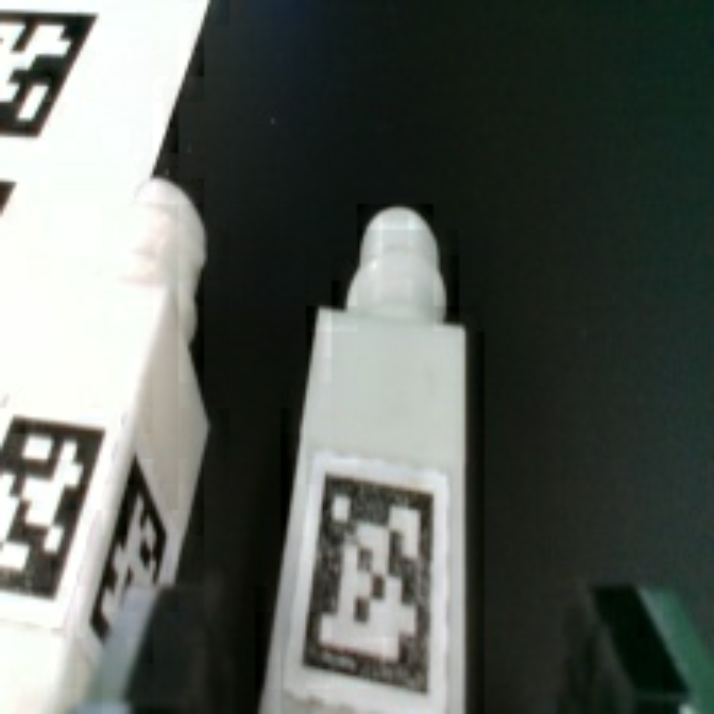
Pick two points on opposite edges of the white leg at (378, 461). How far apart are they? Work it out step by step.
Physical size: about 3.0 cm
Edge pixels: (296, 458), (465, 466)
Size in pixels = sqrt((465 - 296)^2 + (466 - 458)^2) = 169 px
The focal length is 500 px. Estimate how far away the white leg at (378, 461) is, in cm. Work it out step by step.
Depth = focal length * physical size / size in pixels = 500 * 3.0 / 169 = 8.9 cm
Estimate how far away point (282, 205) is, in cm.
16.0
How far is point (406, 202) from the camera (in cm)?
15.9
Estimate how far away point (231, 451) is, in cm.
12.7
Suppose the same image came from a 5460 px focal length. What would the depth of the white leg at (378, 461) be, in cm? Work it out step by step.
Depth = focal length * physical size / size in pixels = 5460 * 3.0 / 169 = 96.9 cm
